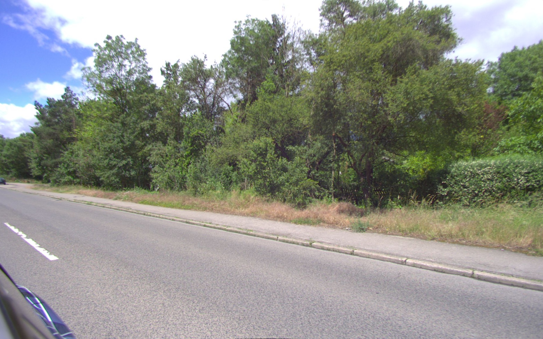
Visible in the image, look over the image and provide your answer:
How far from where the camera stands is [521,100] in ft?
36.3

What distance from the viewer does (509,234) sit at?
613 cm

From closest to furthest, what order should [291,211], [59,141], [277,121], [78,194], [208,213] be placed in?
[291,211]
[208,213]
[277,121]
[78,194]
[59,141]

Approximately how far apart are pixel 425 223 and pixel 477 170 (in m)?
3.41

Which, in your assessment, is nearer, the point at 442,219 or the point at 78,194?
the point at 442,219

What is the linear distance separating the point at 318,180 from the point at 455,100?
20.8 feet

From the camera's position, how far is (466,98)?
377 inches

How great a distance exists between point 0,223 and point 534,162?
16292 millimetres

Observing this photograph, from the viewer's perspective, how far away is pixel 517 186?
8443 mm

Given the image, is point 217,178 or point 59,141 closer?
point 217,178

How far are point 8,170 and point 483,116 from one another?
9571 centimetres

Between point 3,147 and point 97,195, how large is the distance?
74615 millimetres

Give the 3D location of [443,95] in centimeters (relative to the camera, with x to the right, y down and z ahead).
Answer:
(585, -234, 936)

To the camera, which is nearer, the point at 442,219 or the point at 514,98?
the point at 442,219

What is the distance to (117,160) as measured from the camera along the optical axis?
75.9ft

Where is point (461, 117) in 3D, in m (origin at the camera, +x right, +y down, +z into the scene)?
(6.95, -1.76, 10.09)

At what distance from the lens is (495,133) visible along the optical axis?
11959 mm

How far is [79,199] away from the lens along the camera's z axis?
1943 cm

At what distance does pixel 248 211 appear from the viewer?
11057 mm

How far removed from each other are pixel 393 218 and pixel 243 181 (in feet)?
53.5

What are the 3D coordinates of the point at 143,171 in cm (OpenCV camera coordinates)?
(-1185, 28, 2693)

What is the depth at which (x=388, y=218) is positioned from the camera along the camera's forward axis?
7.83 metres

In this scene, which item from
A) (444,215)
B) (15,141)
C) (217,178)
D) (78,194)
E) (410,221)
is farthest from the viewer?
(15,141)
